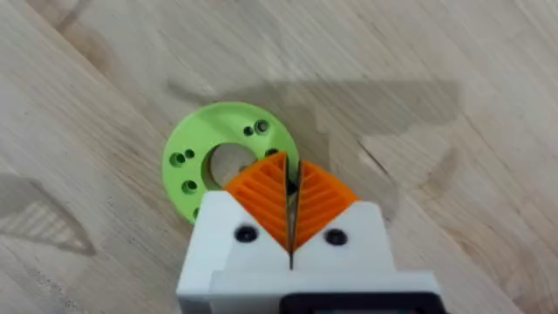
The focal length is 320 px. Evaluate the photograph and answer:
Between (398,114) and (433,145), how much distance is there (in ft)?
0.11

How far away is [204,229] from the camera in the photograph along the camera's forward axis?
0.466ft

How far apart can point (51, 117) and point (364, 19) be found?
228 millimetres

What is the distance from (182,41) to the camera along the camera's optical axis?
22.0 centimetres

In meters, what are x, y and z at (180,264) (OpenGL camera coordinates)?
(-0.074, -0.082, -0.232)

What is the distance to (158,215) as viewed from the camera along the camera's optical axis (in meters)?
0.23

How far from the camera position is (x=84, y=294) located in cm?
23.2

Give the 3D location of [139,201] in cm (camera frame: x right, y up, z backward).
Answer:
(-10.3, -3.5, -22.7)

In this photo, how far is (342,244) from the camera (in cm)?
13.1

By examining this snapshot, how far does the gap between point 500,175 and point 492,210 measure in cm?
2.6

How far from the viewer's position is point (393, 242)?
0.23 meters

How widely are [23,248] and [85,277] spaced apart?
48 millimetres

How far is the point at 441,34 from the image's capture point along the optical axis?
223 millimetres

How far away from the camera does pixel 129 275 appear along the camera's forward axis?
0.23 metres

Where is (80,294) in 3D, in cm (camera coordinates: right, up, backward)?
(-14.8, -10.4, -23.2)

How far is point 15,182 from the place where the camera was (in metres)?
0.23

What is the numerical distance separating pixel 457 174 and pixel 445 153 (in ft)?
0.06

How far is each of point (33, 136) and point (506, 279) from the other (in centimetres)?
35.8
